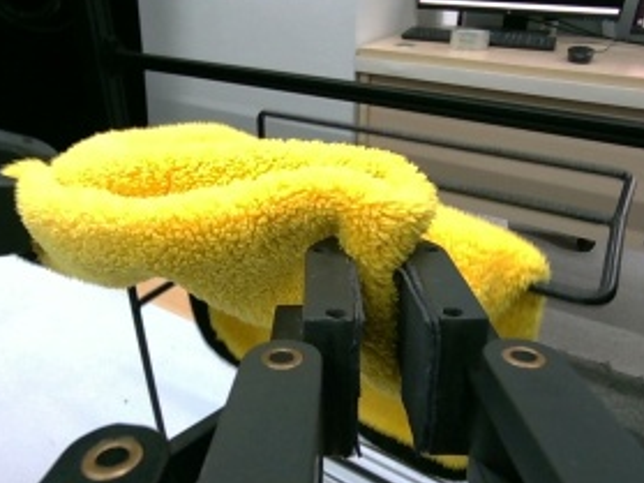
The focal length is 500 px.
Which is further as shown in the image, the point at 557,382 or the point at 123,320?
the point at 123,320

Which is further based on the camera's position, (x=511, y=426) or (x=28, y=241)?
(x=28, y=241)

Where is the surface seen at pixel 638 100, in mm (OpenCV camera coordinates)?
(701, -312, 1100)

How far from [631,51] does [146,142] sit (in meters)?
1.592

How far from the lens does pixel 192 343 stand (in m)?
0.507

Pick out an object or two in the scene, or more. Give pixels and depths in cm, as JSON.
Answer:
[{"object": "yellow cloth", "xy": [234, 211], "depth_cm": 11.1}]

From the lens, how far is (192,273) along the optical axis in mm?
122

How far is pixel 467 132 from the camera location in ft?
4.497

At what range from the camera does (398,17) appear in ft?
5.175

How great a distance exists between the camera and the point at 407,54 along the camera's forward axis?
4.397ft

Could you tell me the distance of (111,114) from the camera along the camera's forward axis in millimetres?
1610

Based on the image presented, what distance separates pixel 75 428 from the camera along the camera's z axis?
1.355 ft

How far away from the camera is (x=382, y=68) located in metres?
1.369

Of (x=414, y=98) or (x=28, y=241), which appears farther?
(x=414, y=98)

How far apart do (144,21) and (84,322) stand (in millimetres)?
1470

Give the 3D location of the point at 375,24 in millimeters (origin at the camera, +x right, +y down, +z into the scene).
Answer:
(155, -630, 1456)

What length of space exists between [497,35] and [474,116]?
65.4 cm

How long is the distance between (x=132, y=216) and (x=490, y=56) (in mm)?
1376
